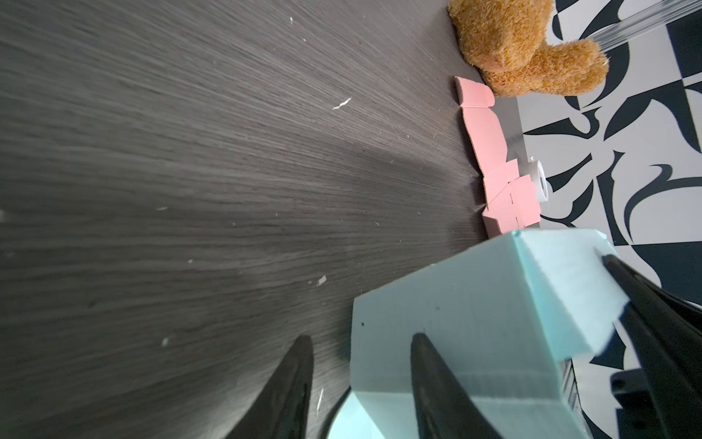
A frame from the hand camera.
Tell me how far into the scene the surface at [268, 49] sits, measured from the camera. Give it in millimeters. The surface at [268, 49] sits about 142 mm away.
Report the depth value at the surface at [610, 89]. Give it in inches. Maybe 24.1 in.
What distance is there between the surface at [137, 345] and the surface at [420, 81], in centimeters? Close to 29.7 cm.
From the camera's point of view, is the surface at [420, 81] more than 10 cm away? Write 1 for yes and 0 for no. 1
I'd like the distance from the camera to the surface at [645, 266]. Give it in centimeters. Approximately 54.9 cm.
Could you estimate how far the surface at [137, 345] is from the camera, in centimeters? Maybe 8.6 cm.
